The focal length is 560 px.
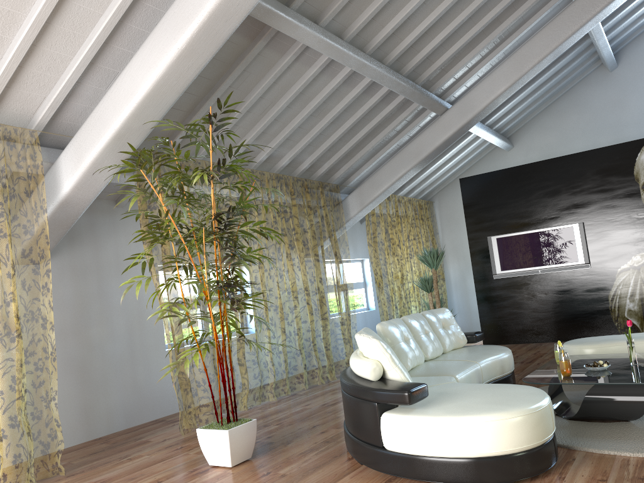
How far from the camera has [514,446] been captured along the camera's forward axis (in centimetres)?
284

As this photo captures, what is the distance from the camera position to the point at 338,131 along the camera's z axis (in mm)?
6797

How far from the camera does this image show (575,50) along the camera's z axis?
8133 millimetres

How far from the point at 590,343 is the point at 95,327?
462 centimetres

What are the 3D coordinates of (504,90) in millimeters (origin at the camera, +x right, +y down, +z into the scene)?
(2222, -1838, 6805)

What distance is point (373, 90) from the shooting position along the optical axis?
643 cm

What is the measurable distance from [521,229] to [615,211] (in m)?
1.26

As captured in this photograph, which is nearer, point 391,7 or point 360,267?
point 391,7

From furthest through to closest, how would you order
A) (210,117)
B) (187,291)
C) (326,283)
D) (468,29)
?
(326,283), (187,291), (468,29), (210,117)

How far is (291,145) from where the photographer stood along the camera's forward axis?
657 cm

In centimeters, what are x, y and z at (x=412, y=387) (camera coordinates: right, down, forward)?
(51, 82, 312)

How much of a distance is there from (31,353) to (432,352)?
22.7 feet

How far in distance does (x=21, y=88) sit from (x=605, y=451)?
177 inches

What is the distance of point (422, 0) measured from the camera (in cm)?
533

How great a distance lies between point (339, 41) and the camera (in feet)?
16.7

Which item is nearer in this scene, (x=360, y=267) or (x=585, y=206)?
(x=585, y=206)

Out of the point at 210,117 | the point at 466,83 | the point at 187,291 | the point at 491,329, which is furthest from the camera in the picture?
the point at 187,291

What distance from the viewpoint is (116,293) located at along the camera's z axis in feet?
18.4

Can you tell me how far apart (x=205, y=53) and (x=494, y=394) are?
2870 mm

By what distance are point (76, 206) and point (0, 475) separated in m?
4.46

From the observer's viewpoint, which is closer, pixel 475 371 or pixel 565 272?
pixel 475 371

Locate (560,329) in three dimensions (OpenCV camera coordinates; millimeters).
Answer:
(3383, 1244, 7905)

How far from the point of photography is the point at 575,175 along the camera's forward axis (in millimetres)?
7813
